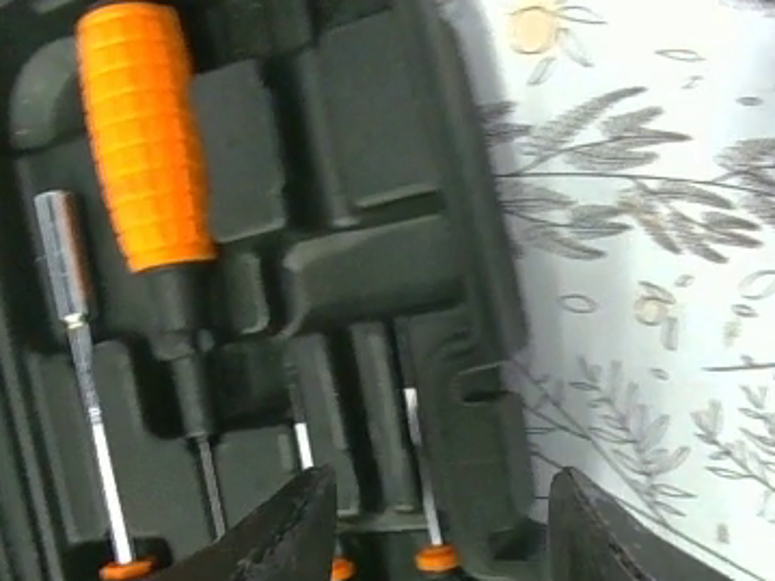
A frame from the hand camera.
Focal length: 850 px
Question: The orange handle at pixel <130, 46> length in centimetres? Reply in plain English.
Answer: I'd put the orange handle at pixel <130, 46> at 6.1 centimetres.

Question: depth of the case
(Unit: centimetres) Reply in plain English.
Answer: 18.8 centimetres.

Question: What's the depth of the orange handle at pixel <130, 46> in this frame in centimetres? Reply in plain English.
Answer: 19.3 centimetres or so.

